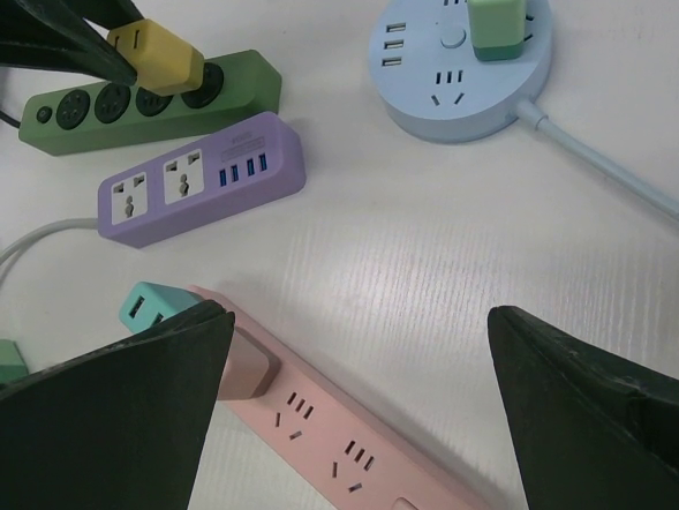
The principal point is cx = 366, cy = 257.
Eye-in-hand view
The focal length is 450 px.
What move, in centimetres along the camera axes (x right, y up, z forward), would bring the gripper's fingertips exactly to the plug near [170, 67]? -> (-11.9, 13.6, 12.8)
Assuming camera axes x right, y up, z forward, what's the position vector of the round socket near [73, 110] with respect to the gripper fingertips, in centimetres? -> (-24.1, 14.1, 22.2)
